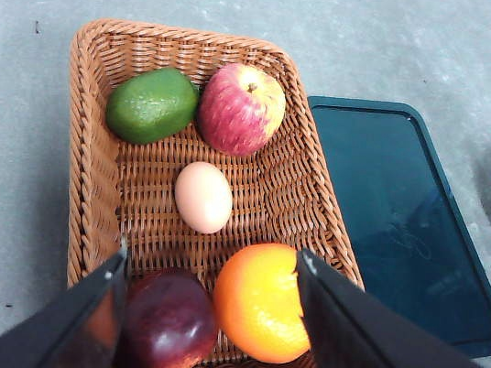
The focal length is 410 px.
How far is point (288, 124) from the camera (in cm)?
37.0
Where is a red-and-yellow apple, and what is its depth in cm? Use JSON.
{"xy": [240, 113], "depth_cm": 32.5}
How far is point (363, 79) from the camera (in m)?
0.508
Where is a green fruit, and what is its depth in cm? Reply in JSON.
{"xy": [153, 105], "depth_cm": 31.7}
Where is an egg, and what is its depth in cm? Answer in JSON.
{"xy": [201, 188], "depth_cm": 31.4}
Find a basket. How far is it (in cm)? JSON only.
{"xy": [120, 186], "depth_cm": 33.3}
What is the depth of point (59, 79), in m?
0.376
